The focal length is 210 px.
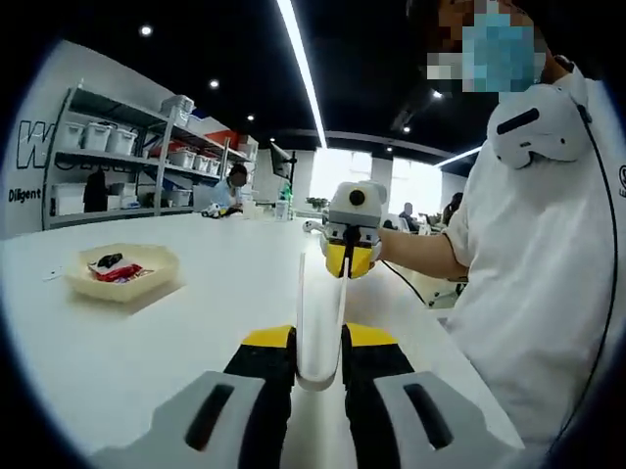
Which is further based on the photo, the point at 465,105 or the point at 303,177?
the point at 303,177

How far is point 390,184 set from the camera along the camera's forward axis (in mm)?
5527

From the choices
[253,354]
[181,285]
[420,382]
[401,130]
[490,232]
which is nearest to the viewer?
[420,382]

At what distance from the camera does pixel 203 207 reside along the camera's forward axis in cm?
219.5

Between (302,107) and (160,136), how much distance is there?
9.066ft

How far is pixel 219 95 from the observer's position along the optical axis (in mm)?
2903

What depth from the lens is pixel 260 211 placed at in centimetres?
135.1

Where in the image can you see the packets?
(116, 269)

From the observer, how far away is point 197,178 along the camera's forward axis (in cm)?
312.9

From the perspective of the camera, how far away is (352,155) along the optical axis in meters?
5.663

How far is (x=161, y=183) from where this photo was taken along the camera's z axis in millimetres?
1864

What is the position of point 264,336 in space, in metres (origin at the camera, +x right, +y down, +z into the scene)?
(-0.023, 0.049, 0.090)

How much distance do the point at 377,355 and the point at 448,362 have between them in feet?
0.468

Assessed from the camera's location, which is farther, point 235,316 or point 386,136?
point 386,136

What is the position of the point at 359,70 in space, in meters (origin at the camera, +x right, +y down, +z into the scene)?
(0.650, -2.390, 2.246)

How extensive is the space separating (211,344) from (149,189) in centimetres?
301.8

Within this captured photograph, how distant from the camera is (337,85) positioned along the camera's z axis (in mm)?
2791

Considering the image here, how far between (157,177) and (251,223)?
5.695 ft
